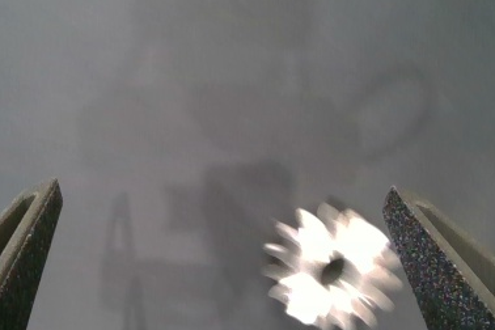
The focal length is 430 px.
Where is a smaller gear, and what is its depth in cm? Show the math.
Location: (334, 276)
Opposite edges: (302, 322), (361, 217)
Size in the image = sqrt((361 - 302)^2 + (322 - 217)^2) = 120 px
Real size: about 6.0 cm
Distance = focal length * real size / size in the image = 430 * 6.0 / 120 = 21.5 cm
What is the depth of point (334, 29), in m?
0.20
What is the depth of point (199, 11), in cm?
20.8
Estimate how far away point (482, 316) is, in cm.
8.1
